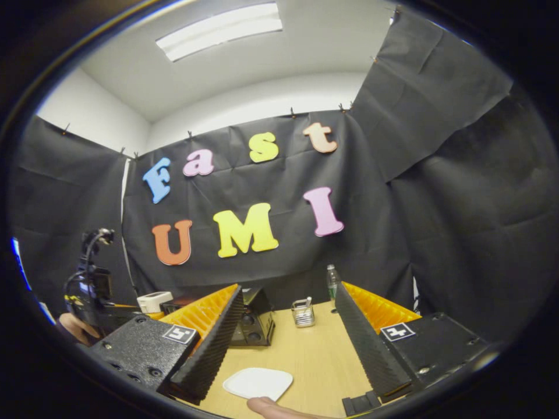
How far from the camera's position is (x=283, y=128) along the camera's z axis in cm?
128.9

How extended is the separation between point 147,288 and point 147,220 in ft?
1.827

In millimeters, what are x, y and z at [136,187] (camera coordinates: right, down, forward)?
(-1171, -209, 1196)

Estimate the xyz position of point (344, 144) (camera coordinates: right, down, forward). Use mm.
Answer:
(427, -496, 1129)

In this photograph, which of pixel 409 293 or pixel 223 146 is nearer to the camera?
pixel 409 293

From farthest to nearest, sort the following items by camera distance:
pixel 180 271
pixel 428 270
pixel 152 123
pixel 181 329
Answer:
pixel 152 123 > pixel 180 271 > pixel 428 270 > pixel 181 329

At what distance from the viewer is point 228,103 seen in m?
2.058

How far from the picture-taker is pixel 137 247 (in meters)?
1.025

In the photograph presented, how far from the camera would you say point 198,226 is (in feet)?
3.586

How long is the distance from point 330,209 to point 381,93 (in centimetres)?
84.8

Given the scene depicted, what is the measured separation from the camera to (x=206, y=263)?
1.010 m

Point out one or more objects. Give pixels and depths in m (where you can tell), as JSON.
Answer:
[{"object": "oven", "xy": [253, 320], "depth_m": 0.445}, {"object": "bare white plate", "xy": [257, 383]}]

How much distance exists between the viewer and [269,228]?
3.482 feet

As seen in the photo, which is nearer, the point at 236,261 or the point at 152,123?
the point at 236,261

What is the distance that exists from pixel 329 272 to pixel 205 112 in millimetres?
2535

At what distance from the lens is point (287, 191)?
44.25 inches

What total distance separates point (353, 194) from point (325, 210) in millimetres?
209

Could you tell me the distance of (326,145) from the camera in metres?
1.164
